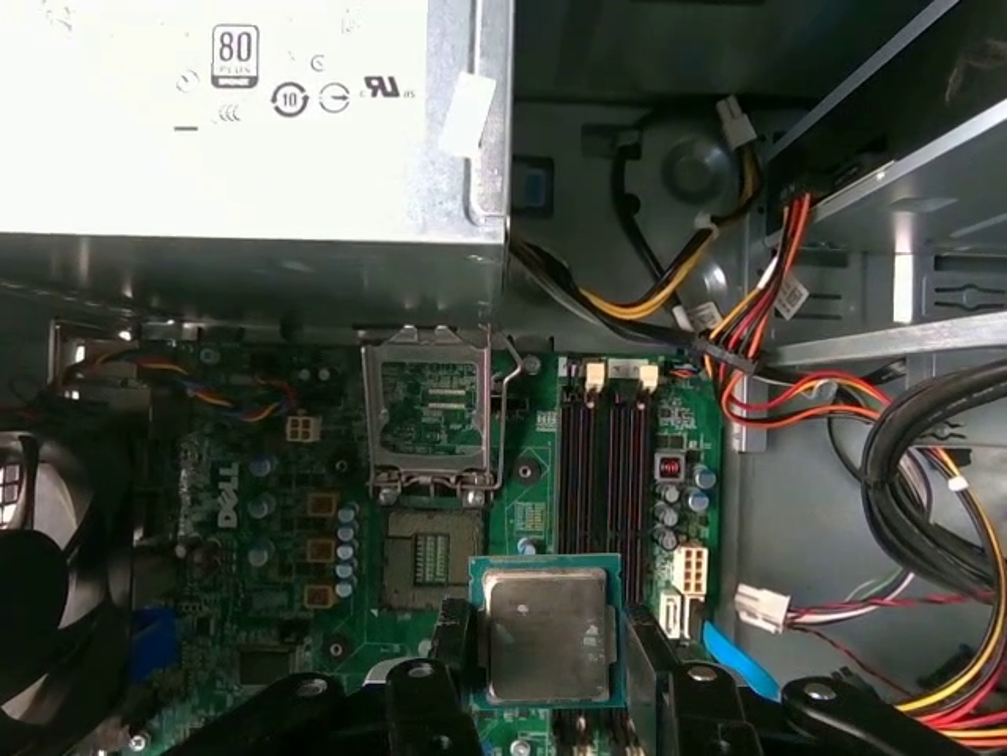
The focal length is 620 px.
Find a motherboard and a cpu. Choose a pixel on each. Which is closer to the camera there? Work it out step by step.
Motherboard: pixel (238, 522), depth ≈ 25.0 cm
Cpu: pixel (546, 635), depth ≈ 14.7 cm
Comparison: 14.7 < 25.0
Closer to the camera: cpu
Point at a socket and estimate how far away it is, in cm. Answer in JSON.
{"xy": [427, 552], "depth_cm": 25.1}
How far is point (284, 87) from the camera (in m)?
0.11
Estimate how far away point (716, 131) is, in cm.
26.2
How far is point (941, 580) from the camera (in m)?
0.22
